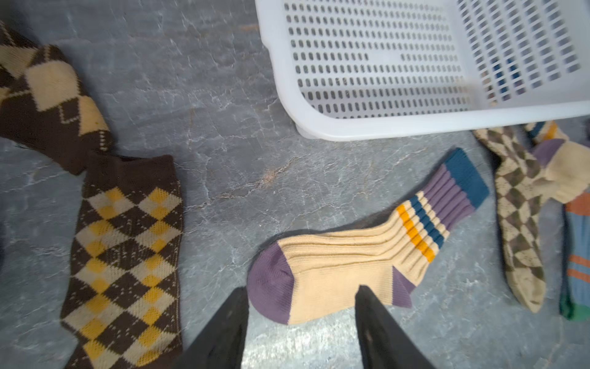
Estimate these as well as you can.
How far is the cream sock at [344, 264] from where the fingertips are? A rough figure will do. 0.14m
